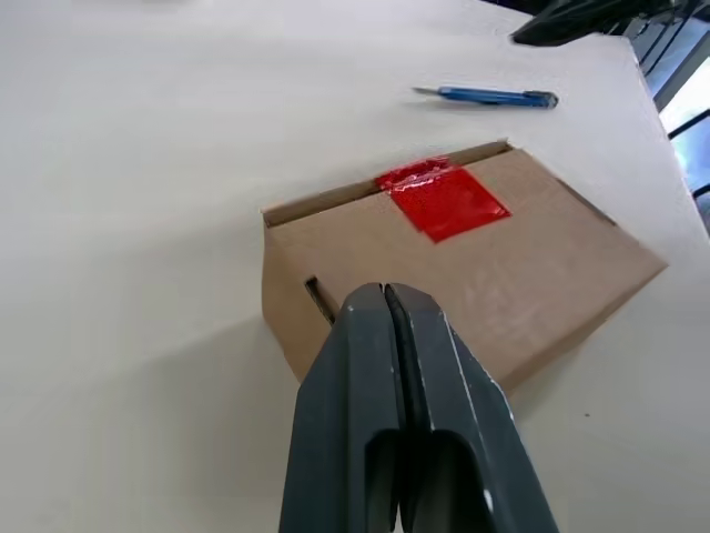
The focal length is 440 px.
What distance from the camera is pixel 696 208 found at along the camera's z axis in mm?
320

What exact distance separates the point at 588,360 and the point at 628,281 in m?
0.059

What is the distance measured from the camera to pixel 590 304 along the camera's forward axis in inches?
6.18

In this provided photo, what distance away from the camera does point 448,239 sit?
16.3cm

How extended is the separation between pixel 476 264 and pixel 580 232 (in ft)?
0.195

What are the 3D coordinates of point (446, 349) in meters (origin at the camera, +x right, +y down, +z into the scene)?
(0.014, 0.012, 0.067)

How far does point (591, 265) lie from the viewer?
17.1cm

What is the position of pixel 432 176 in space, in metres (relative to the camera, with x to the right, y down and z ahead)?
(0.033, -0.039, 0.186)

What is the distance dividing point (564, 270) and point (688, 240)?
19.3 cm

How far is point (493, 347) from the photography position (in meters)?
0.137

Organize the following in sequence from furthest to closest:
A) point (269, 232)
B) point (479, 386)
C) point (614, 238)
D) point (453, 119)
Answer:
point (453, 119) → point (614, 238) → point (269, 232) → point (479, 386)

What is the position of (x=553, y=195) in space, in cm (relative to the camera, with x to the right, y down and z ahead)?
(9.0, -3.3, 19.6)

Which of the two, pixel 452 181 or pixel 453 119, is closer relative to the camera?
pixel 452 181

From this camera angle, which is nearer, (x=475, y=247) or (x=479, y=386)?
(x=479, y=386)

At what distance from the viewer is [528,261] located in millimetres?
166

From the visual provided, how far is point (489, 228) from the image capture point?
0.173m

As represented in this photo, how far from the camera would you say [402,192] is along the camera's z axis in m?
0.174

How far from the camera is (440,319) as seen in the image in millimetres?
74

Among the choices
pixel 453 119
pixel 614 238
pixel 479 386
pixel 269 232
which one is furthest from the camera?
pixel 453 119

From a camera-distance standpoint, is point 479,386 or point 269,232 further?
point 269,232

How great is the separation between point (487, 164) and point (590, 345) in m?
0.105

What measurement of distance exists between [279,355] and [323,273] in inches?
2.55
